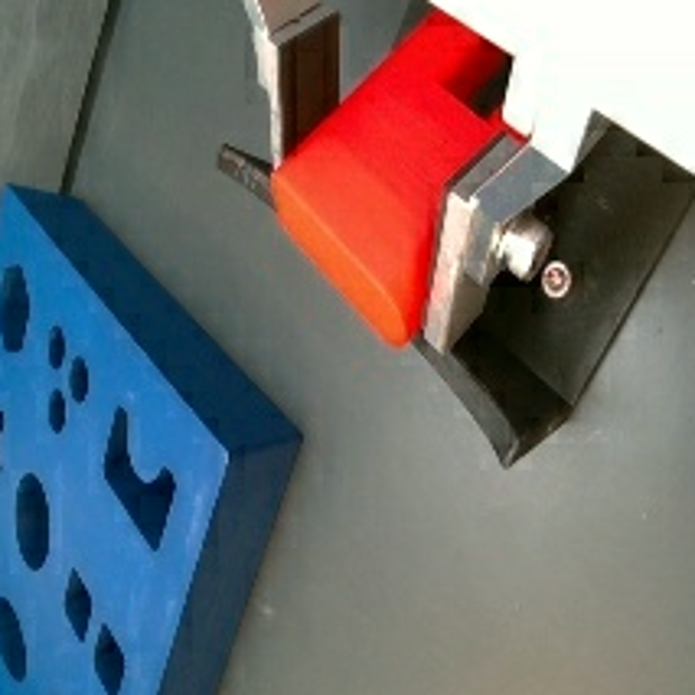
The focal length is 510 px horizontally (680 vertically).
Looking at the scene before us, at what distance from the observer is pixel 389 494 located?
0.734ft

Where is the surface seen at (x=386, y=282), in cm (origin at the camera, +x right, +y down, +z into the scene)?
(1.0, -1.3, 13.3)

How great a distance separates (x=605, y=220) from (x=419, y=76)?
0.07 m

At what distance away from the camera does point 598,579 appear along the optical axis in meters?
0.18

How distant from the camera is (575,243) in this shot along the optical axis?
0.576 feet

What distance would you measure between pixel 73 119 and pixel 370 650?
12.35 inches

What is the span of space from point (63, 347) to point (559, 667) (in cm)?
27.6

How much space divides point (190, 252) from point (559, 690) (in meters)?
0.24

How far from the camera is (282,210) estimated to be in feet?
0.51

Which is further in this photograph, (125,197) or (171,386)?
(125,197)

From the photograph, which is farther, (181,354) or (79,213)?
(79,213)

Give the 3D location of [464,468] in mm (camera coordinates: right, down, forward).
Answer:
(47, 36, 205)

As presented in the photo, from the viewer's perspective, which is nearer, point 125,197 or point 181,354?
point 181,354

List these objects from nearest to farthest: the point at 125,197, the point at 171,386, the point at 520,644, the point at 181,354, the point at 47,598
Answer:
the point at 520,644, the point at 171,386, the point at 181,354, the point at 47,598, the point at 125,197

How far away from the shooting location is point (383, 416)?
0.23 meters

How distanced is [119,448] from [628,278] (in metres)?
0.23

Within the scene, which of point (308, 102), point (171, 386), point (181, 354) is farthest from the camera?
point (181, 354)

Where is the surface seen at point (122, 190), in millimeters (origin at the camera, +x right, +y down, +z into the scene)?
(-146, -76, 326)

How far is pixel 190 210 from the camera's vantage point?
29.1 cm

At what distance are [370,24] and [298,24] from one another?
10.1 centimetres

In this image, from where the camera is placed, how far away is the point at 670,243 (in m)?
0.17

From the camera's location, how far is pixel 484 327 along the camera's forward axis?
19.3 cm

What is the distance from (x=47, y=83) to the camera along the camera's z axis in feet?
1.08
